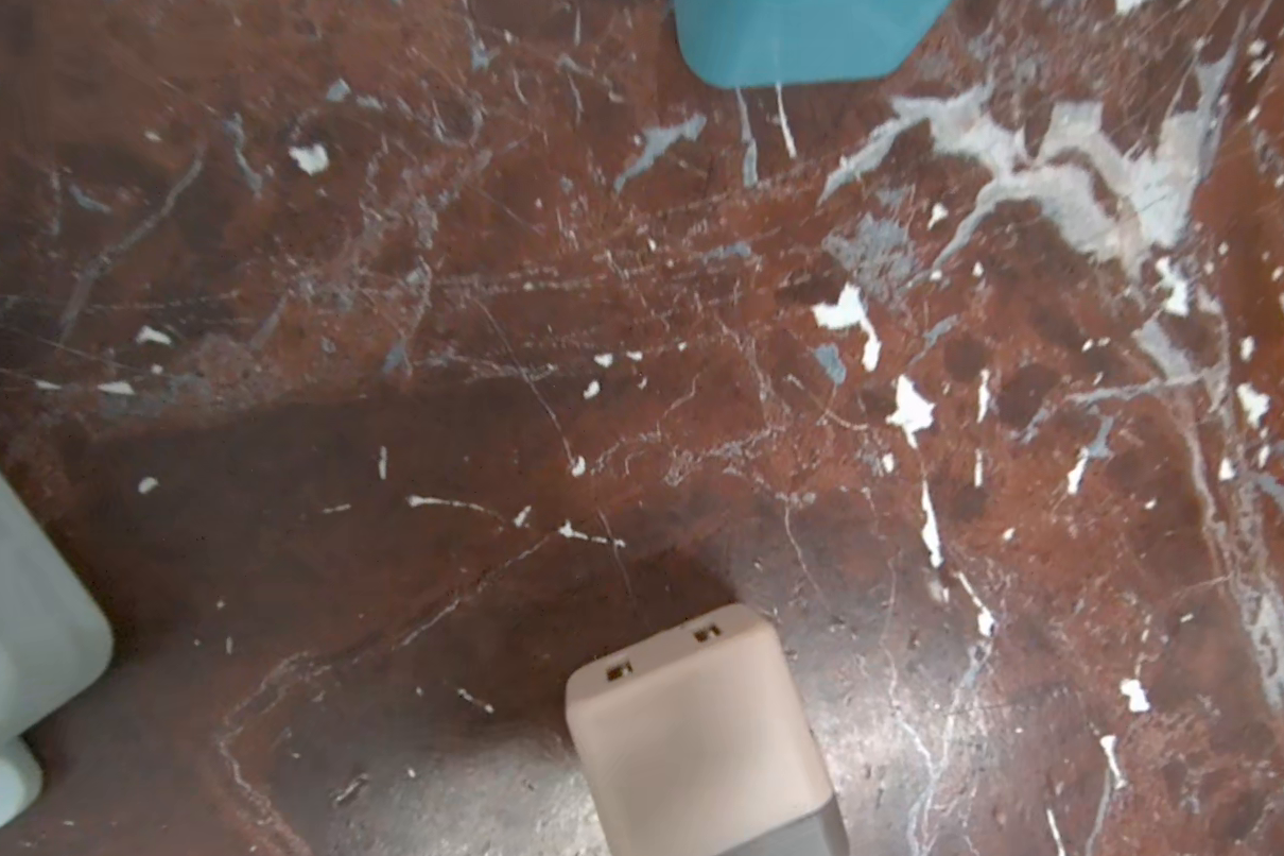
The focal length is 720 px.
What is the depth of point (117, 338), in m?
0.13
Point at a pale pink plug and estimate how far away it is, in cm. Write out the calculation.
Position in the image: (701, 768)
Opposite edges: (597, 813), (812, 732)
Size in pixels = √((812 − 597)² + (813 − 732)²) = 230 px
Physical size ≈ 4.0 cm
Distance = focal length × physical size / size in pixels = 720 × 4.0 / 230 = 12.5 cm
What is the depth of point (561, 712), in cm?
14.7
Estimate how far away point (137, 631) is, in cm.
13.5
